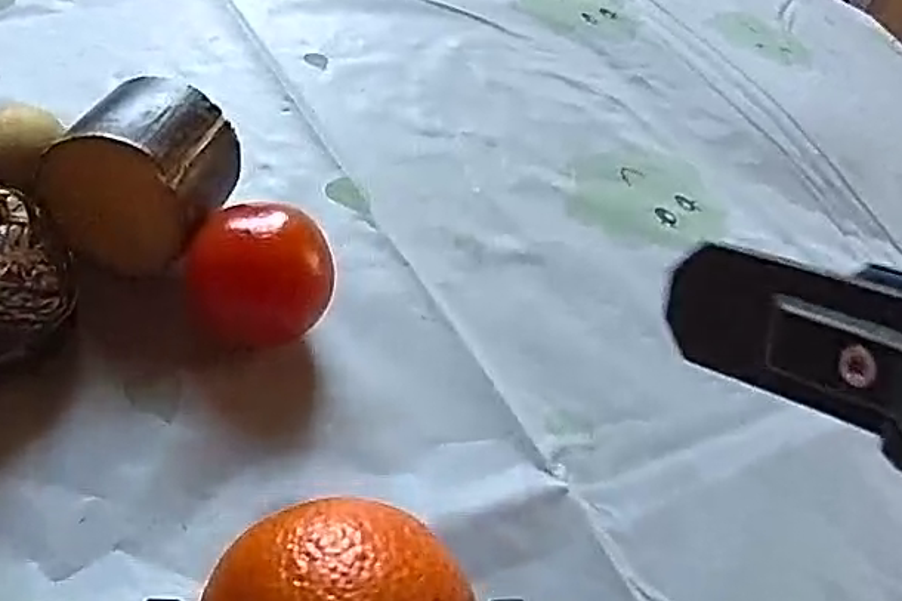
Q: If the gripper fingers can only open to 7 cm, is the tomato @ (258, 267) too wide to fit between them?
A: no
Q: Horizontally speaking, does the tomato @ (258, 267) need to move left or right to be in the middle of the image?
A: right
